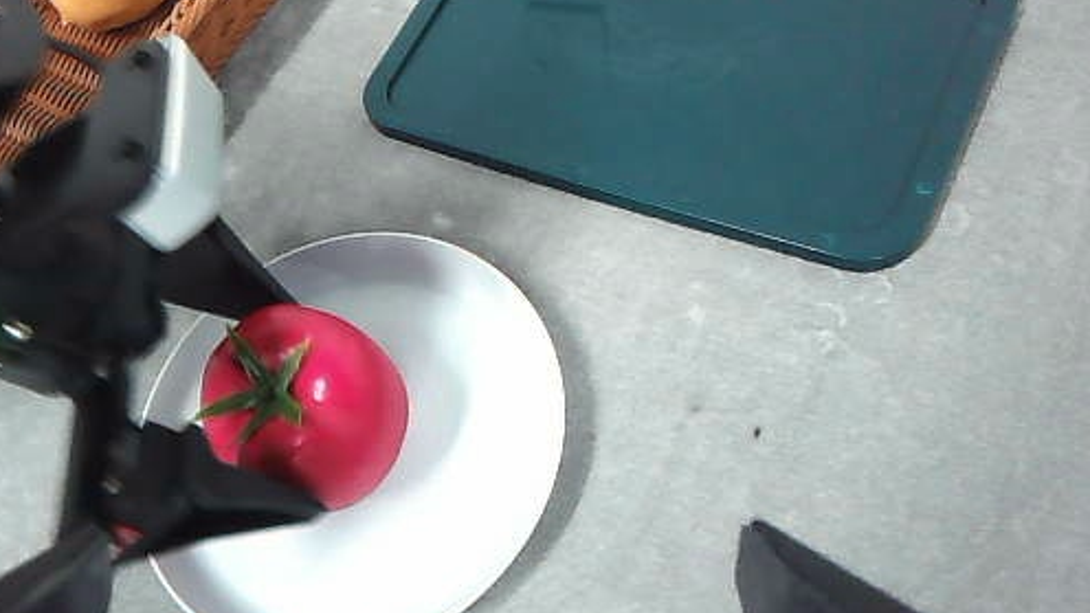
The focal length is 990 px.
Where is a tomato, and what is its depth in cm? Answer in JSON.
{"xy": [302, 392], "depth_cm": 35.1}
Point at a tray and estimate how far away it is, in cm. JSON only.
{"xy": [765, 88], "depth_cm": 44.0}
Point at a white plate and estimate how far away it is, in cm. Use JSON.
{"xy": [346, 585], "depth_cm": 38.6}
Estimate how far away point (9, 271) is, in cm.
27.7
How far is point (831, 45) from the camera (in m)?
0.441
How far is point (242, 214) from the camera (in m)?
0.495
